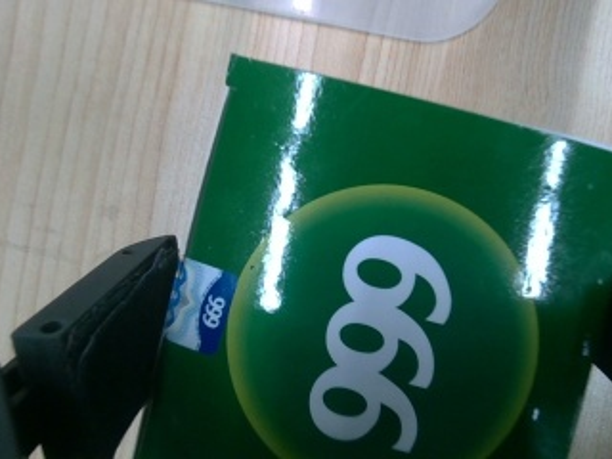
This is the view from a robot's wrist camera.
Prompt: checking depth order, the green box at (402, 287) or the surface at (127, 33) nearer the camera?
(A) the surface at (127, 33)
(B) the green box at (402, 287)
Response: (B) the green box at (402, 287)

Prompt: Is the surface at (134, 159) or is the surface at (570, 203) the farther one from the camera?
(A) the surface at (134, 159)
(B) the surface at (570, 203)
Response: (A) the surface at (134, 159)

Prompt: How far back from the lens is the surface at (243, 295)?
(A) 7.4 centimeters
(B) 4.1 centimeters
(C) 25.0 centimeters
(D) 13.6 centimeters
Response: (A) 7.4 centimeters

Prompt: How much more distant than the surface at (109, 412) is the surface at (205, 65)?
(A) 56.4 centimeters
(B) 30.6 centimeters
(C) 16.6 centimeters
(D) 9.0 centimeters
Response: (D) 9.0 centimeters

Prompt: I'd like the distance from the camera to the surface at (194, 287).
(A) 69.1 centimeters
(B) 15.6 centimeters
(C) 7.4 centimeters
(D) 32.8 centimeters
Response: (C) 7.4 centimeters

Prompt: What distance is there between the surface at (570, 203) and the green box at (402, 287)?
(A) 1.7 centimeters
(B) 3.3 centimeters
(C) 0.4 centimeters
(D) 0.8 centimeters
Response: (B) 3.3 centimeters

